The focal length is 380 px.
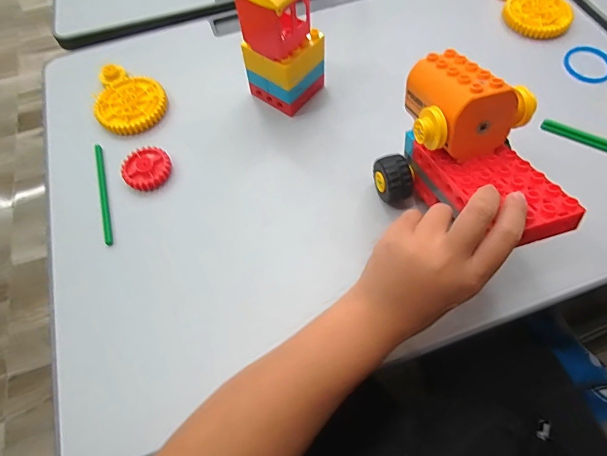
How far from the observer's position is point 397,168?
1.125ft

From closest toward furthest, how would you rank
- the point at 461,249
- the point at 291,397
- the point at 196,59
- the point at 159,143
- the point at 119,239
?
the point at 461,249
the point at 291,397
the point at 119,239
the point at 159,143
the point at 196,59

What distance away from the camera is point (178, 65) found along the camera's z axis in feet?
1.536

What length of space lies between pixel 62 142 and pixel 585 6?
678 mm

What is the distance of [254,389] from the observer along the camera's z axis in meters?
0.262

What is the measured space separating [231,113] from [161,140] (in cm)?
8.4

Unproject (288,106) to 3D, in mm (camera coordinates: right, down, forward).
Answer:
(-17, -136, 420)

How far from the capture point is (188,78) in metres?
0.459

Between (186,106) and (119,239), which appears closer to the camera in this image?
(119,239)

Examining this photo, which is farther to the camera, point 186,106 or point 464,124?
point 186,106

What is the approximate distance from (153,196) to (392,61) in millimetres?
324

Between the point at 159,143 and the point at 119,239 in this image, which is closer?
the point at 119,239

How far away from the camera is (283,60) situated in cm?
37.2

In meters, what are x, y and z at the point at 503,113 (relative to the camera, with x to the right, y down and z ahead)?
(0.152, -0.088, 0.287)

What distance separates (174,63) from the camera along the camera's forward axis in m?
0.470

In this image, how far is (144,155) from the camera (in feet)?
1.292

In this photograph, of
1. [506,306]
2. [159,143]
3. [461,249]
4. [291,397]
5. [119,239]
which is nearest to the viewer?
[461,249]

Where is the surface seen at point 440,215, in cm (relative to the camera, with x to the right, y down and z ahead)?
(9.5, -0.9, 26.2)

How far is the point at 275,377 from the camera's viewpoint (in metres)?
0.264

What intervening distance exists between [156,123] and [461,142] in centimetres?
32.5

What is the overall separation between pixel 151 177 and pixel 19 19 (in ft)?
5.047

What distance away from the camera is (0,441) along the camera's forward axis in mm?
827

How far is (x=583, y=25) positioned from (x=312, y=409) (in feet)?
1.838
